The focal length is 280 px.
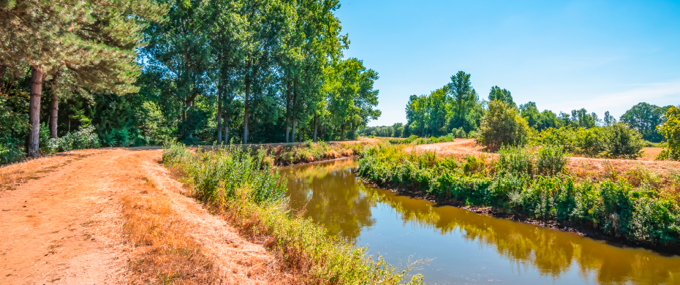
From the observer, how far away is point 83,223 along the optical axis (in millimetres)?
5473

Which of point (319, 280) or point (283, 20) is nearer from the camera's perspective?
point (319, 280)

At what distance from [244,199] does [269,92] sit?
1877cm

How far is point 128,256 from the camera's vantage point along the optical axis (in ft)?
14.3

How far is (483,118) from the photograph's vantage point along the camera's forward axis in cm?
2161

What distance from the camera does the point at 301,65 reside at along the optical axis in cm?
2575

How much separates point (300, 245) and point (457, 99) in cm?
6302

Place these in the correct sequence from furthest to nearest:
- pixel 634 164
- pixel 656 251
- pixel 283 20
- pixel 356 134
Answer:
pixel 356 134, pixel 283 20, pixel 634 164, pixel 656 251

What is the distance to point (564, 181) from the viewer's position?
10453 millimetres

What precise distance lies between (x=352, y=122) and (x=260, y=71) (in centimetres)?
2129

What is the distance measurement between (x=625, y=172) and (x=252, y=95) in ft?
79.0

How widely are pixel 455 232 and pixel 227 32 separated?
67.7 ft

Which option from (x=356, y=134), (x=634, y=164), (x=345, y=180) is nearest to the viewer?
(x=634, y=164)

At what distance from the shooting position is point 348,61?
40.2 meters

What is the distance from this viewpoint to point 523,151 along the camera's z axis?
13.4m

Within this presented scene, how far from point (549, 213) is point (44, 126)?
78.9 ft

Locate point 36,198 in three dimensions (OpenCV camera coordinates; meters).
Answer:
(-7.08, 1.31, 6.58)

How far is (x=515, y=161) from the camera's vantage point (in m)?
12.8

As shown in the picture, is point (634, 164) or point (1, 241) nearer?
point (1, 241)

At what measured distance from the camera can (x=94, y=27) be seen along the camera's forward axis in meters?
13.9

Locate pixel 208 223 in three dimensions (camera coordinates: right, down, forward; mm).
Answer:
(-2908, 1796, 6203)

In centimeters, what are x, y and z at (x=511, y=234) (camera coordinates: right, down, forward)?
(572, 306, 939)

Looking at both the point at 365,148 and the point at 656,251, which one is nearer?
the point at 656,251
